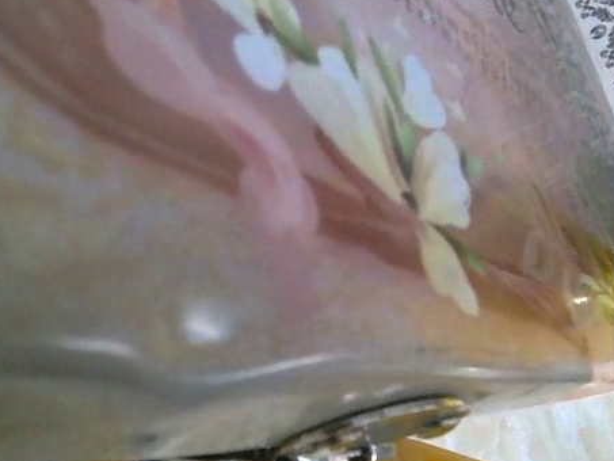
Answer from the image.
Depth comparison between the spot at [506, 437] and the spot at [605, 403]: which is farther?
the spot at [605, 403]
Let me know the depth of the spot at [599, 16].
roughly 0.601 metres
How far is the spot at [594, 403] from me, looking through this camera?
roughly 0.312 metres
